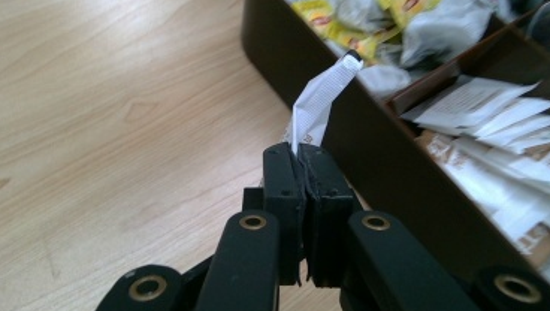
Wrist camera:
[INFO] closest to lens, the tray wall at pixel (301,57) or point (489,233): Point (489,233).
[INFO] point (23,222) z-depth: 15.5 centimetres.
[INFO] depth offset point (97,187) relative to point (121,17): -5.3 centimetres.
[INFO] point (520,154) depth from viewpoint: 17.4 centimetres.
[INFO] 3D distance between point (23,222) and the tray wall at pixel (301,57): 16.3 centimetres.
